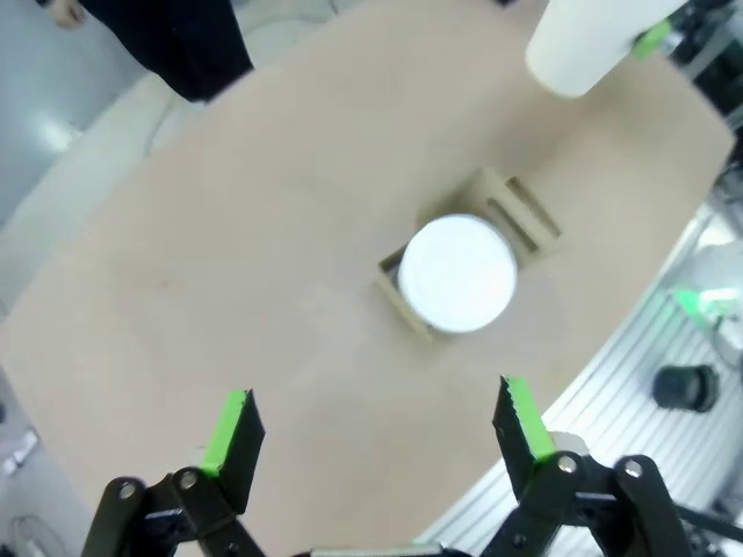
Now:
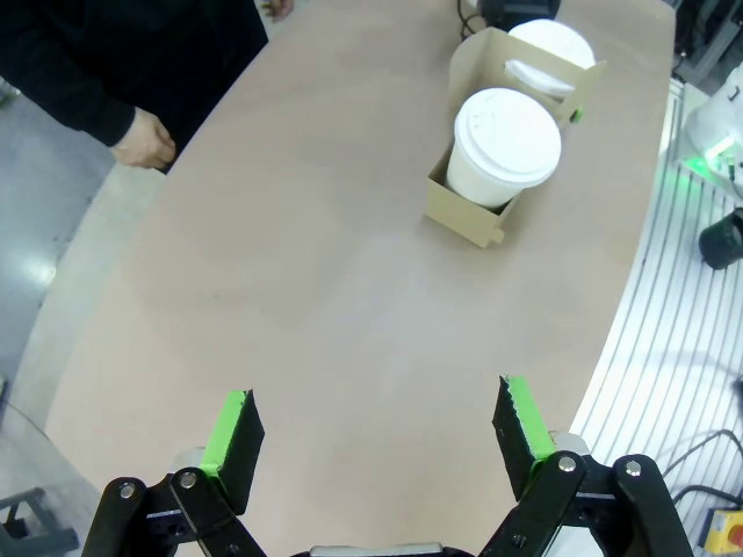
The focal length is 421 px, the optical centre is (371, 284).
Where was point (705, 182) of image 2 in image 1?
[688, 320]
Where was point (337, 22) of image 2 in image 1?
[381, 37]
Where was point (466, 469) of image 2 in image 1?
[334, 515]
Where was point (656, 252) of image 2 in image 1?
[608, 370]
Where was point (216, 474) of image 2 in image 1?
on the gripper
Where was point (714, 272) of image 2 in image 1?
[658, 408]
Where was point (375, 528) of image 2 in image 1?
hidden
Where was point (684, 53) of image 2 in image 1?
[735, 164]
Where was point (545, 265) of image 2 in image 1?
[476, 365]
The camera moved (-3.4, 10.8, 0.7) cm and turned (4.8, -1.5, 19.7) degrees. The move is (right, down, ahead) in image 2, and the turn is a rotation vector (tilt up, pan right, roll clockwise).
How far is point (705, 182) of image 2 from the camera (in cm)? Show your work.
Same point in image 1: (688, 320)
Lens distortion: too large to triangulate
Depth by eye ≈ 62.7 cm
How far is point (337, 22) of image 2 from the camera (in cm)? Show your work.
Same point in image 1: (381, 37)
Lens distortion: too large to triangulate
Depth by eye ≈ 58.6 cm
